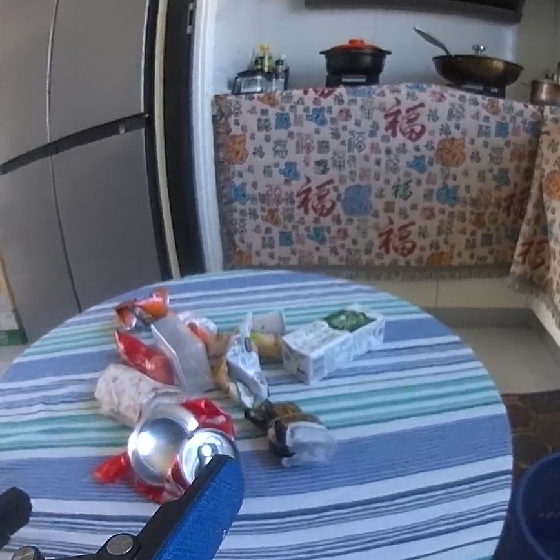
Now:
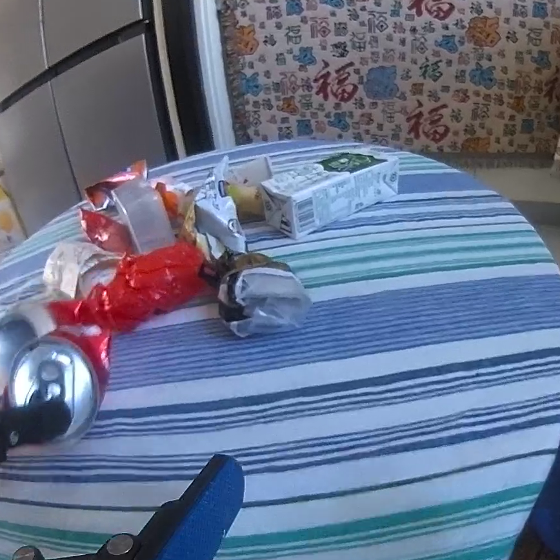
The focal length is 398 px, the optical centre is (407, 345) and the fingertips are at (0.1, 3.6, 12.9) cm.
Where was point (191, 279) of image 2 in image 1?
[241, 420]
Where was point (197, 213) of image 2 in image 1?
[229, 366]
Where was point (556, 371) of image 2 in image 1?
[500, 486]
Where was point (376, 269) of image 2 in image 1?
[374, 415]
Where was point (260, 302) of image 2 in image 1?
[303, 446]
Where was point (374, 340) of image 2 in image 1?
[379, 471]
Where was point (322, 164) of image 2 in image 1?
[326, 321]
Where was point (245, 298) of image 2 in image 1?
[292, 443]
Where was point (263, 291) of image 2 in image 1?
[306, 439]
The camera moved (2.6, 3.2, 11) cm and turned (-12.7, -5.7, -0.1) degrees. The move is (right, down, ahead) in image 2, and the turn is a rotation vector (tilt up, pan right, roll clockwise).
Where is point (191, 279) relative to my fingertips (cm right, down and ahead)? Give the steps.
In image 1: (241, 420)
Lens distortion: too large to triangulate
Depth ≈ 22.4 cm
Right of the camera ≈ -13.7 cm
Down from the camera ≈ -4.2 cm
From the fingertips = (right, down, depth) − fingertips = (-13.7, -4.2, 22.4) − (0.1, 3.6, 12.9) = (-13.8, -7.8, 9.5) cm
If I closed now, would that point be between the fingertips? no
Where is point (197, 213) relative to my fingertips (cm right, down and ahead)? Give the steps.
In image 1: (229, 366)
Lens distortion: too large to triangulate
Depth ≈ 23.8 cm
Right of the camera ≈ -14.6 cm
Down from the camera ≈ -9.1 cm
From the fingertips = (right, down, depth) − fingertips = (-14.6, -9.1, 23.8) − (0.1, 3.6, 12.9) = (-14.7, -12.7, 10.9) cm
If I closed now, would that point be between the fingertips? no
